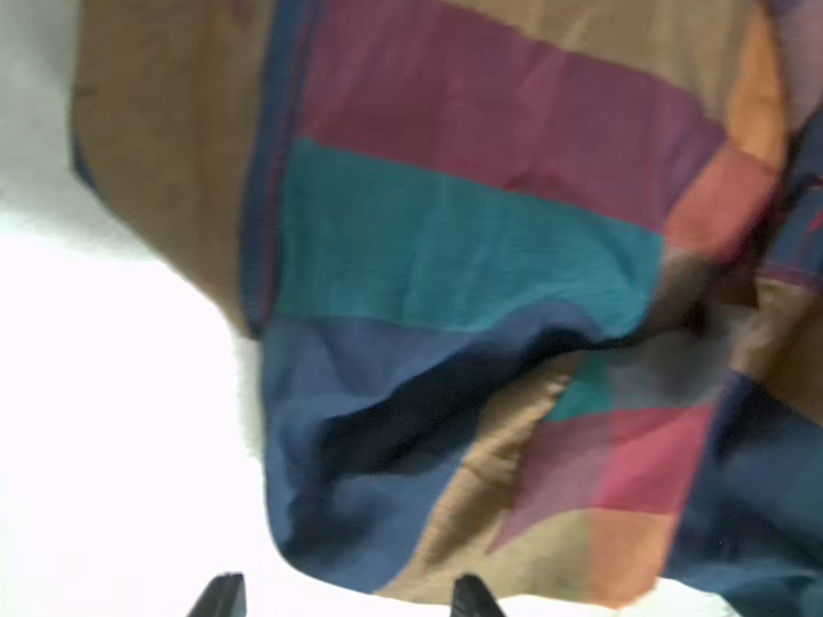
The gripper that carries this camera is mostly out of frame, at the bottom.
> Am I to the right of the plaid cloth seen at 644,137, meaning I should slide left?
No.
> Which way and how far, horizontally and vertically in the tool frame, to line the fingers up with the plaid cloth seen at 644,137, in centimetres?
8.1cm to the right and 5.6cm up.
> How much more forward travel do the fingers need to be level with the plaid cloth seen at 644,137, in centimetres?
8.7cm.
